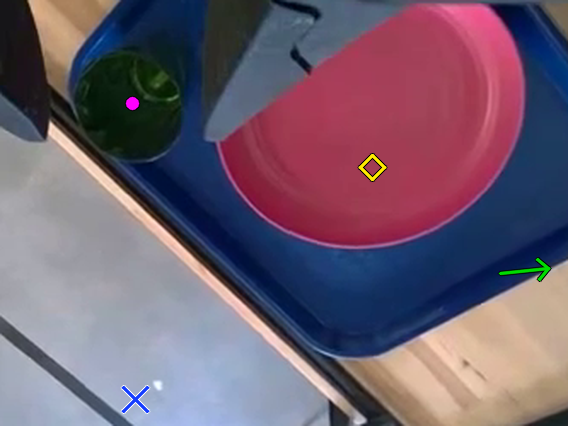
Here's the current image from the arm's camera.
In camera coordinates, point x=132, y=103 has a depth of 45.8cm.
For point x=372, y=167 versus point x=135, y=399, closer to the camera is point x=372, y=167.
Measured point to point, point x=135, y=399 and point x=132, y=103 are 173.9cm apart.
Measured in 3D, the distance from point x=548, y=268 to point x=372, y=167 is 19.3cm.
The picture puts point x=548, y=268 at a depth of 58.2cm.
